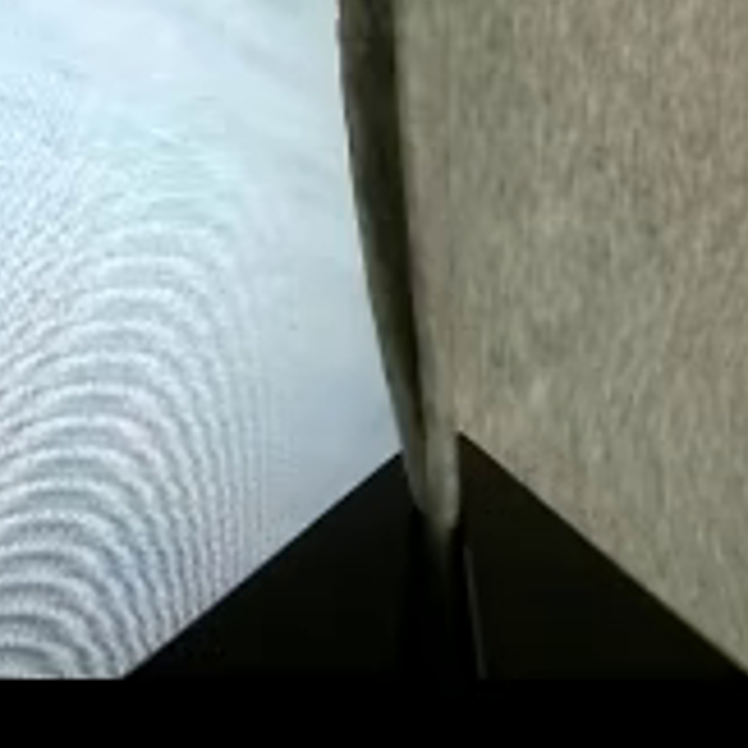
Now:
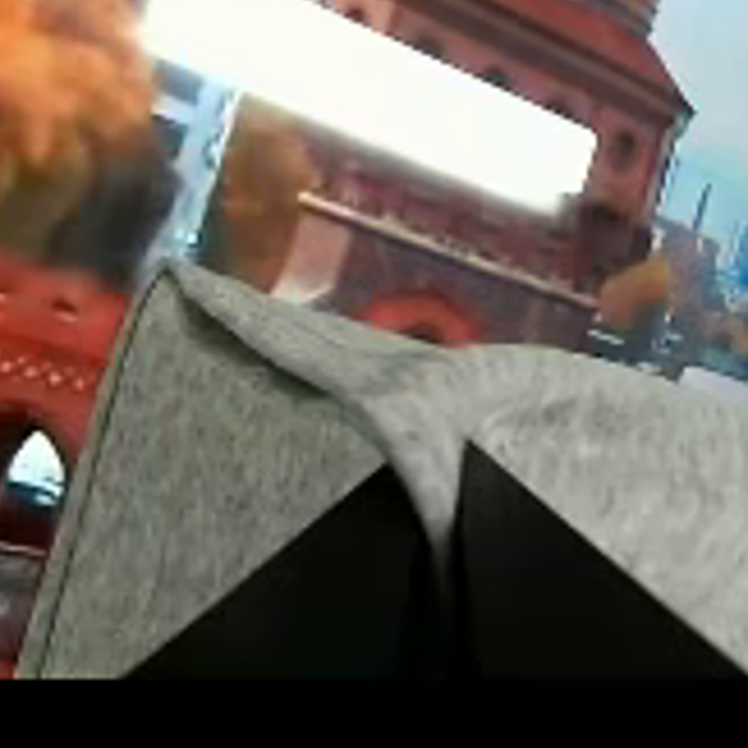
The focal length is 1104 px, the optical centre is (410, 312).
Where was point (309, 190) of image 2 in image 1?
out of view
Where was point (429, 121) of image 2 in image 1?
out of view
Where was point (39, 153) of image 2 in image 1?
out of view
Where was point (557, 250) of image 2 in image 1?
out of view
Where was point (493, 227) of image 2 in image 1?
out of view
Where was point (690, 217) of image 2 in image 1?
out of view
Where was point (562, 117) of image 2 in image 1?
out of view
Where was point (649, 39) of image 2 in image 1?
out of view
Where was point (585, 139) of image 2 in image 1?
out of view
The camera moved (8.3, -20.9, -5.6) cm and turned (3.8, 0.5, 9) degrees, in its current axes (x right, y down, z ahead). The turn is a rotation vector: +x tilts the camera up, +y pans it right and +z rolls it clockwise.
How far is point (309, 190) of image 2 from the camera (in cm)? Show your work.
Same point in image 1: out of view, so can't triangulate
Depth ≈ 31.5 cm
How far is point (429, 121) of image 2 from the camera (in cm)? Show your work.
Same point in image 1: out of view, so can't triangulate
Depth ≈ 33.1 cm
